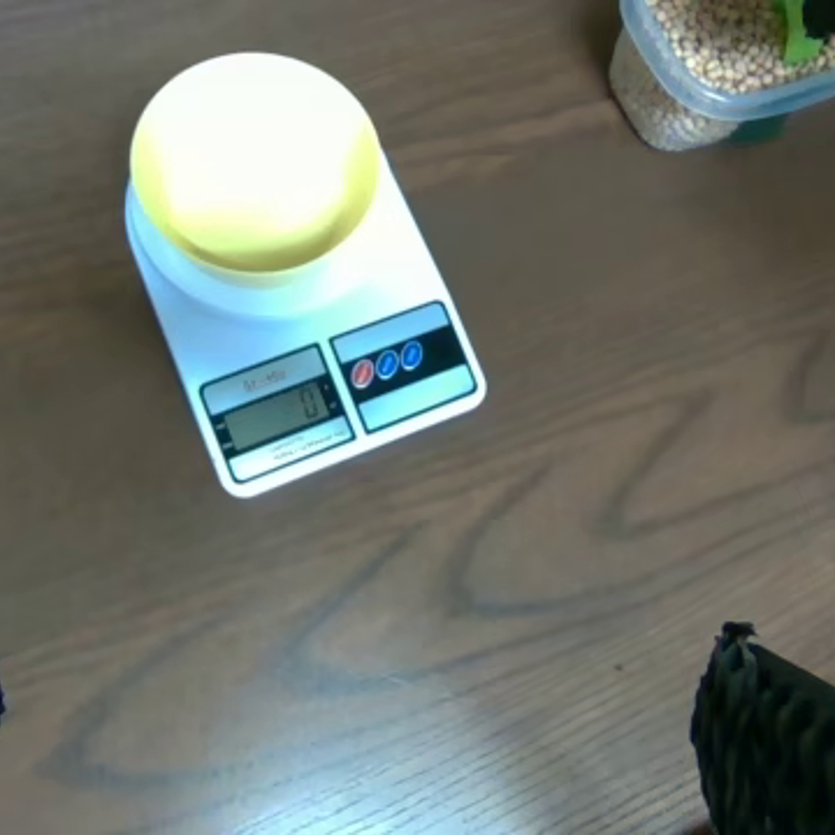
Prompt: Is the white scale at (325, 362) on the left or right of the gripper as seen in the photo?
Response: Left.

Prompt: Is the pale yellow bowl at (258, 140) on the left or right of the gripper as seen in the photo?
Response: Left.

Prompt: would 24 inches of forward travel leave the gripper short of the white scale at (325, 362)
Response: Nope.

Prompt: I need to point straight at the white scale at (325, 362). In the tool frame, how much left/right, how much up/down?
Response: 0.6 inches to the left, then 3.1 inches down.

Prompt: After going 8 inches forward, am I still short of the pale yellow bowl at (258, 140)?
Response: Yep.

